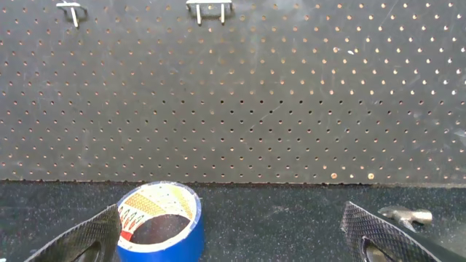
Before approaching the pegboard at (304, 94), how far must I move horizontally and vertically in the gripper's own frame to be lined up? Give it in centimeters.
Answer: right 8.7 / down 2.5
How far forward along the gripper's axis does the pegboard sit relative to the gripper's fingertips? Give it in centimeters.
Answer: 21.6
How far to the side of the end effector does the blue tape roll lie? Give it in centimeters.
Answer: left 4.6
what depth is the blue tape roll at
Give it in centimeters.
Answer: 21.2
